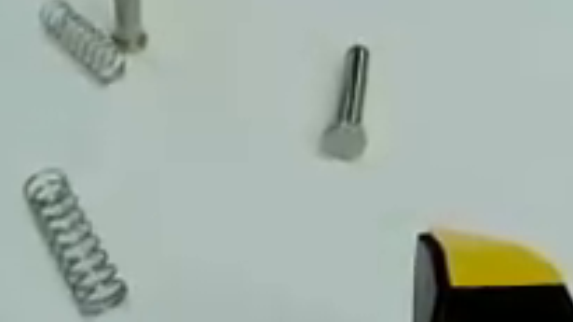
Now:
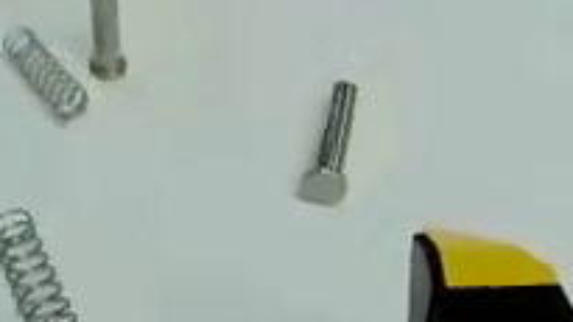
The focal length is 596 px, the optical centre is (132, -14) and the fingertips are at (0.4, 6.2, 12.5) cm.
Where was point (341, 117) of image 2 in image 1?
[357, 78]
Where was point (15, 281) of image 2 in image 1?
[51, 239]
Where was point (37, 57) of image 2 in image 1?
[74, 27]
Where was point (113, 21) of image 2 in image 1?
out of view
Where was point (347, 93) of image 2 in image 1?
[361, 57]
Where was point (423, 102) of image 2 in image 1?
[430, 67]
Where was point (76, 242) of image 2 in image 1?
[111, 200]
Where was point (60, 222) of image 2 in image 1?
[93, 184]
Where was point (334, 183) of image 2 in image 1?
[353, 137]
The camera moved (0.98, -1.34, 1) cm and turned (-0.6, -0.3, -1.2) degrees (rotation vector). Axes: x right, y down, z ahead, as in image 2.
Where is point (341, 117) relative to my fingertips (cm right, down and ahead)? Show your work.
In image 1: (357, 78)
Lens distortion: noticeable, but triangulation still works here
Without the rotation = (357, 78) rotated by (0.6, 0.3, 1.2) degrees = (358, 77)
Parallax in y = 77 - 117 = -40 px
Pixels from centre = 77 - (-14) = 91 px
Depth = (focal length * move down - pixels from centre * move ahead) / parallax = (596 * (-1.34) - 91 * 1) / (-40) = (-798.64 - 91) / (-40) = -889.64 / (-40) = 22.2 cm
Right of the camera ≈ 8.3 cm
Down from the camera ≈ 5.2 cm
From the fingertips = (right, down, depth) - fingertips = (8.3, 5.2, 22.2) - (0.4, 6.2, 12.5) = (7.9, -1.0, 9.7) cm
If I closed now, would that point be between the fingertips? no
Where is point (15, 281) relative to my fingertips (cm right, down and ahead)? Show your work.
In image 1: (51, 239)
Lens distortion: too large to triangulate
Depth by eye ≈ 17.2 cm
Right of the camera ≈ -3.8 cm
Down from the camera ≈ 9.5 cm
From the fingertips = (right, down, depth) - fingertips = (-3.8, 9.5, 17.2) - (0.4, 6.2, 12.5) = (-4.2, 3.3, 4.7) cm
If I closed now, would that point be between the fingertips? no
